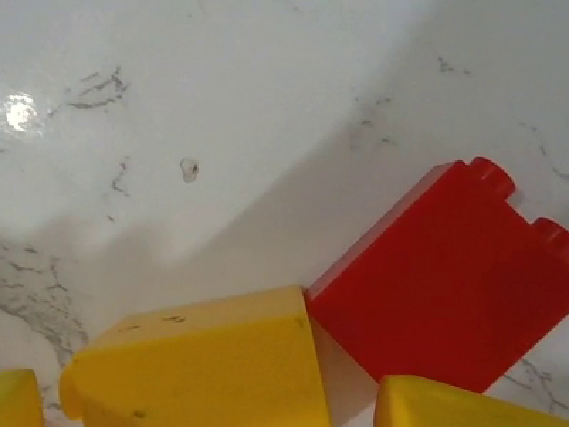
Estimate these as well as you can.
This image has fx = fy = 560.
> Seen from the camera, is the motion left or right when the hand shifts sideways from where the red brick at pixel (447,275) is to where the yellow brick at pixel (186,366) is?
Left
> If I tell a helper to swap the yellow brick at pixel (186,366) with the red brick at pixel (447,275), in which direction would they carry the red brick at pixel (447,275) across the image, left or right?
Left
